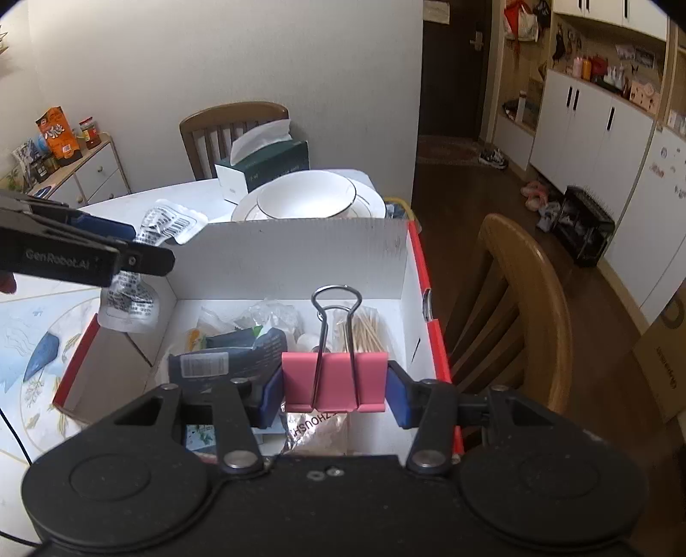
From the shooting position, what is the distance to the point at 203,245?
0.309 metres

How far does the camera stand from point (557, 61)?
1.367 metres

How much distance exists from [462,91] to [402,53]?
1.914 metres

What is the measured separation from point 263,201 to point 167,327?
18.8cm

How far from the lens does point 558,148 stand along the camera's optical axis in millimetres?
1611

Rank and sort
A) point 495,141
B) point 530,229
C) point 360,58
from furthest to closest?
point 495,141, point 530,229, point 360,58

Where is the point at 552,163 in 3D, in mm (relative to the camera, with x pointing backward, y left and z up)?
(-1720, -1495, 904)

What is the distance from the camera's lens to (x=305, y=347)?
28.9cm

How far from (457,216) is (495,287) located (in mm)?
1460

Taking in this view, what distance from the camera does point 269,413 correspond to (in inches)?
3.92

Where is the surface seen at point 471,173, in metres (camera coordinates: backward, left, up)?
(-2.202, -1.043, 0.924)

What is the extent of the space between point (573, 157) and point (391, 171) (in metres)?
1.326

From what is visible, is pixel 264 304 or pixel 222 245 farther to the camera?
pixel 264 304

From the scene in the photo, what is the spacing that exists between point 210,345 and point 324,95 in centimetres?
110.2

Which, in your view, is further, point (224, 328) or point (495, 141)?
point (495, 141)

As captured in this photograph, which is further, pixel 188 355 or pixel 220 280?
pixel 220 280

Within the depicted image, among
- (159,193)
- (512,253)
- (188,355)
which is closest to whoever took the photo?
(188,355)

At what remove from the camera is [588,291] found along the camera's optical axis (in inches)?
53.26

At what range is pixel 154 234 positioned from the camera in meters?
0.203

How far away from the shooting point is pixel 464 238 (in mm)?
1639

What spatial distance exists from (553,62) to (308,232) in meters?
2.454

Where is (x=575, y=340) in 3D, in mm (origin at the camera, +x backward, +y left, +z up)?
(-1152, -1088, -219)

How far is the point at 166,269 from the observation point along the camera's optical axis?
18.4 centimetres
